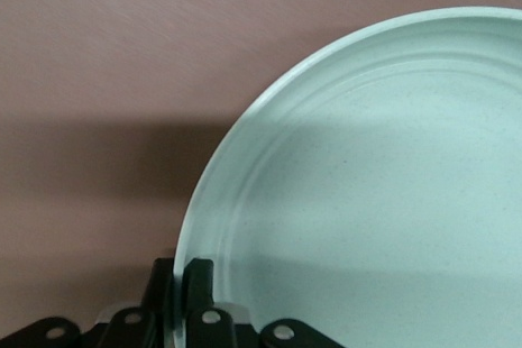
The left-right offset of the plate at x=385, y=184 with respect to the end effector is 3.0 in right.
